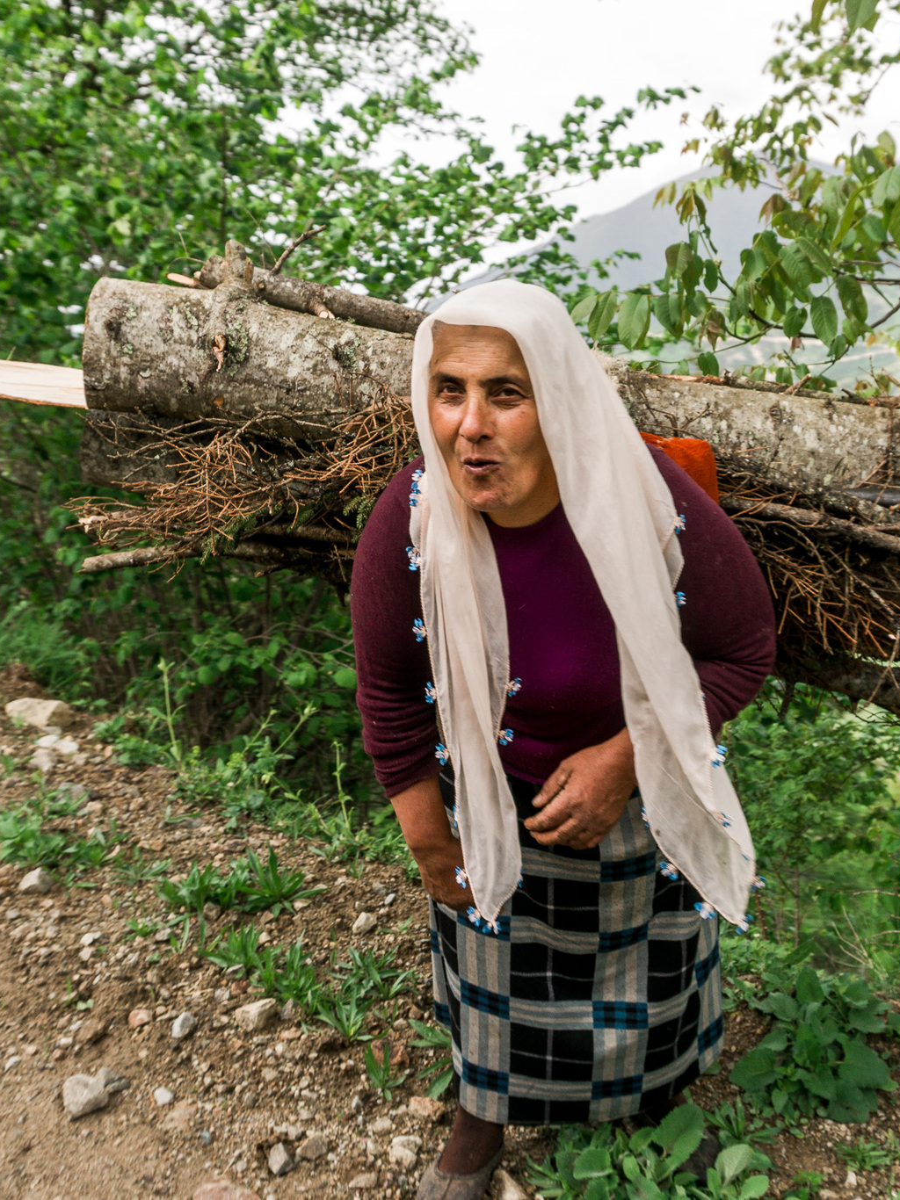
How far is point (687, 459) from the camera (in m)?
1.964
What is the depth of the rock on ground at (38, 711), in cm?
396.1
